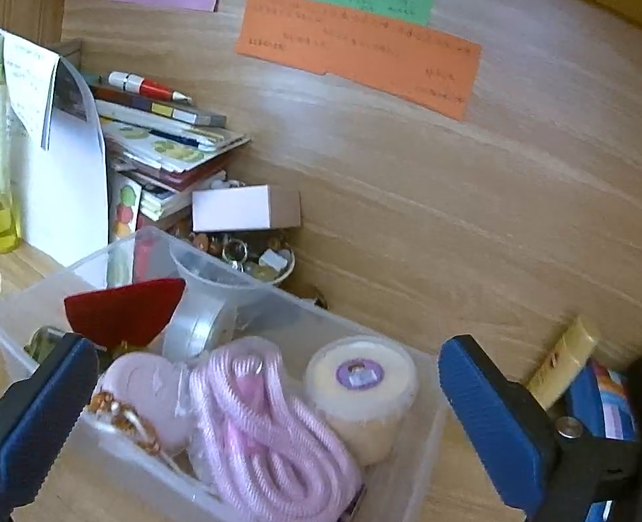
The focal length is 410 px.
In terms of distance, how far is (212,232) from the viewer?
333mm

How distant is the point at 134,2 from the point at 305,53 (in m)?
0.203

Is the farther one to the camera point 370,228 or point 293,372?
point 370,228

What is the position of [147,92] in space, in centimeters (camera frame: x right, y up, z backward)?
(-16.0, 15.7, -33.6)

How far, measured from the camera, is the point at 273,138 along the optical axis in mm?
358

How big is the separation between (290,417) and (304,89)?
26.1 centimetres

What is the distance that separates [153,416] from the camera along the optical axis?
0.630ft

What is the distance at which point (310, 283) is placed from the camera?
403 mm

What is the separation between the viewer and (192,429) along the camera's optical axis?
19.3cm

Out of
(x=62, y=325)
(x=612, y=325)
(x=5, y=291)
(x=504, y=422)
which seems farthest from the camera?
(x=612, y=325)

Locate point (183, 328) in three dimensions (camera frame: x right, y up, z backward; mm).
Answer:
(-87, -44, -250)

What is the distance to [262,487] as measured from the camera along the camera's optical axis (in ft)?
0.577

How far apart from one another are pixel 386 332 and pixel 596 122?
27.3 cm

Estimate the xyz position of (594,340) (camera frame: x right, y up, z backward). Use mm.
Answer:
(228, -70, -280)

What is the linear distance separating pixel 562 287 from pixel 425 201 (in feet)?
0.500

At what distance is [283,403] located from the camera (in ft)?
0.687

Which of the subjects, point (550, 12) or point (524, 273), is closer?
point (550, 12)

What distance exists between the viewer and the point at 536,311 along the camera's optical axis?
34.3cm

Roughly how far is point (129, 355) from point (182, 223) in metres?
0.151

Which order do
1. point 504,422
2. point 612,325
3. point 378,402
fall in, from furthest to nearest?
point 612,325 → point 378,402 → point 504,422

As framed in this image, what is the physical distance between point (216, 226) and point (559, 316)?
0.320m

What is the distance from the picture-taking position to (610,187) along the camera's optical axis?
0.276 m
